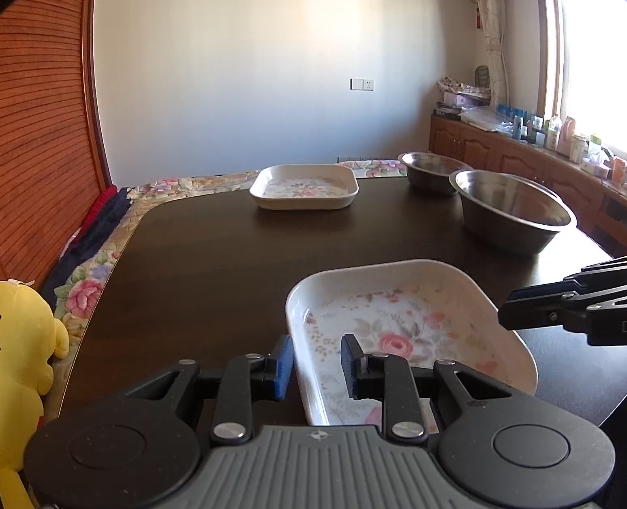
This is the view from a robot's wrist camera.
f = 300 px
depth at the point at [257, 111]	1837 mm.
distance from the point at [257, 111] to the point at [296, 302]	1938 mm.
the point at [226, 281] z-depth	266 mm.
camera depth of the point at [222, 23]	1470 mm.
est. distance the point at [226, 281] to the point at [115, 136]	2100 mm.
